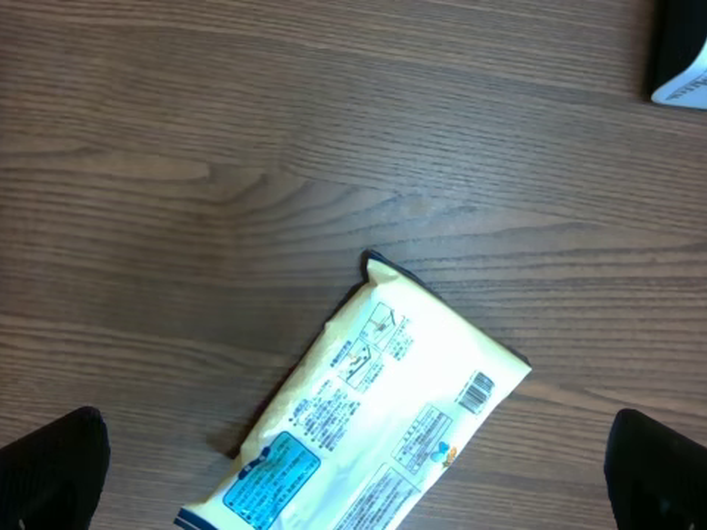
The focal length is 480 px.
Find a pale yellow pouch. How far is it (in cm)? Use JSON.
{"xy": [401, 380], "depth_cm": 31.8}
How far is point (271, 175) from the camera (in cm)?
33.1
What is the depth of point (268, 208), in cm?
33.3
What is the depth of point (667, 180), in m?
0.346
